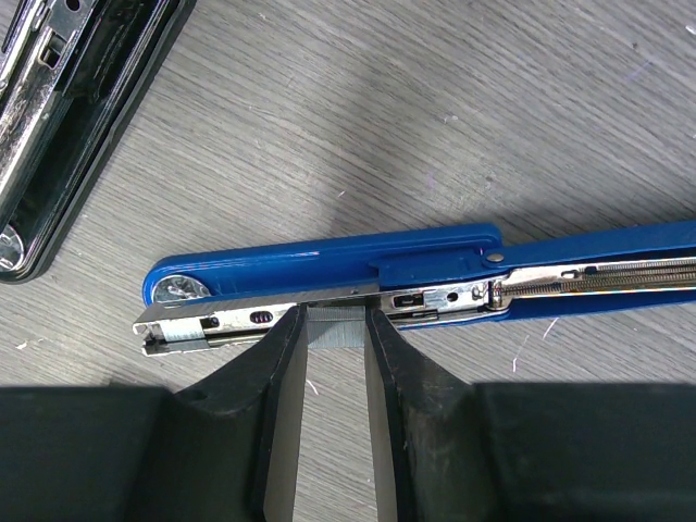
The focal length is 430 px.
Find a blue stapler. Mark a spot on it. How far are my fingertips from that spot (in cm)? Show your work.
Where the fingertips would meet: at (335, 317), depth ≈ 14.9 cm
Blue stapler: at (443, 276), depth ≈ 14.9 cm
Forward = object depth - fingertip depth = 14.9 - 14.9 = 0.0 cm
Right of the fingertips ≈ 3.7 cm
Down from the fingertips ≈ -1.4 cm
Distance = sqrt(forward^2 + right^2 + down^2) = sqrt(0.0^2 + 3.7^2 + (-1.4)^2) = 4.0 cm
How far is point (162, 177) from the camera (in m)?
0.170
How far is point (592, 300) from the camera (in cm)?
15.1
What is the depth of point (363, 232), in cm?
17.3
